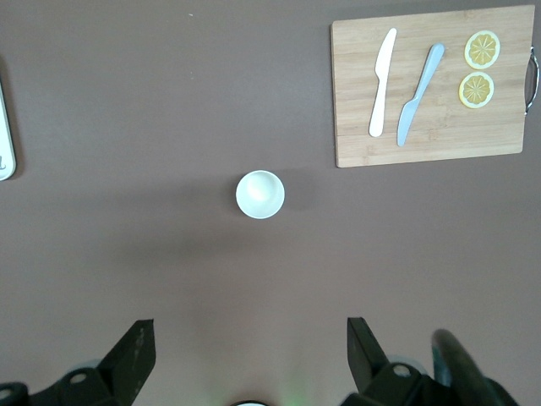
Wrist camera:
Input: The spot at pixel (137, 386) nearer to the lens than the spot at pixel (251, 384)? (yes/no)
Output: yes
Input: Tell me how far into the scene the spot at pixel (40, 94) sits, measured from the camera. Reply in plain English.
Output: From where the picture was taken, the spot at pixel (40, 94) is about 55.0 centimetres away.
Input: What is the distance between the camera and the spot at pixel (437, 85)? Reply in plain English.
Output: The spot at pixel (437, 85) is at a depth of 55.5 centimetres.
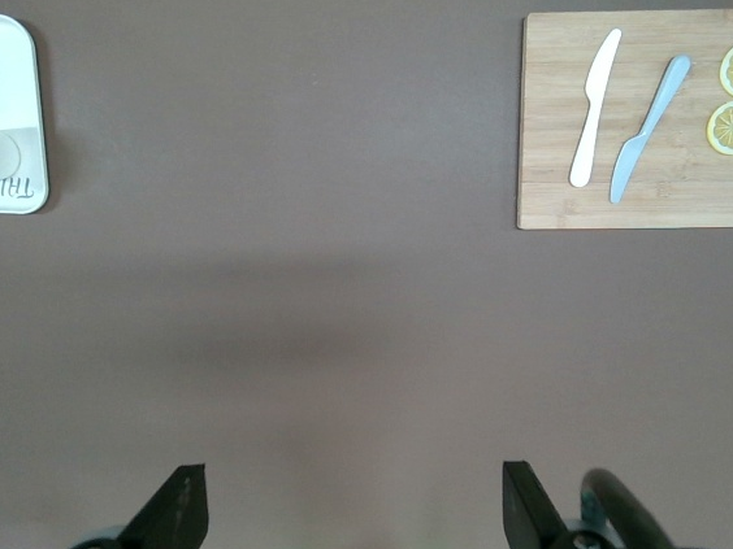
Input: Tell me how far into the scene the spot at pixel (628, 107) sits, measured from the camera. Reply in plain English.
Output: From where the picture was taken, the spot at pixel (628, 107) is about 56.5 centimetres away.
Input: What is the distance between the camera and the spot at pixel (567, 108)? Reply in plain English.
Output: The spot at pixel (567, 108) is at a depth of 56.8 centimetres.
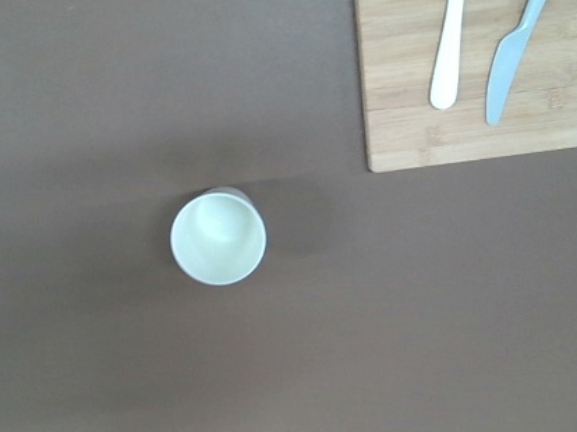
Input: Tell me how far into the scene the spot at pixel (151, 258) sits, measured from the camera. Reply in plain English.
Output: From where the picture was taken, the spot at pixel (151, 258) is about 51.5 centimetres away.
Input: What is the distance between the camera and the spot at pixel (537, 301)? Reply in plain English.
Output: The spot at pixel (537, 301) is at a depth of 54.5 centimetres.
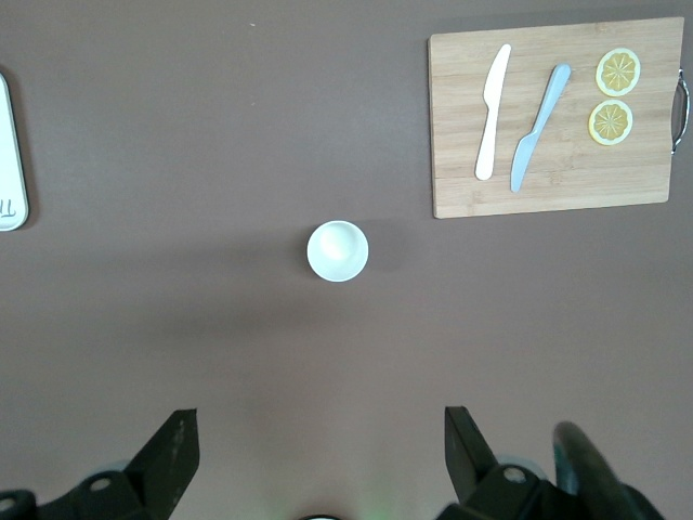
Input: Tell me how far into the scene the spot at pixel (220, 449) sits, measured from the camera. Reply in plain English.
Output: From where the picture was taken, the spot at pixel (220, 449) is about 65.4 centimetres away.
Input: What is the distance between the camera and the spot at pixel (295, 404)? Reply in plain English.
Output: The spot at pixel (295, 404) is at a depth of 64.3 centimetres.
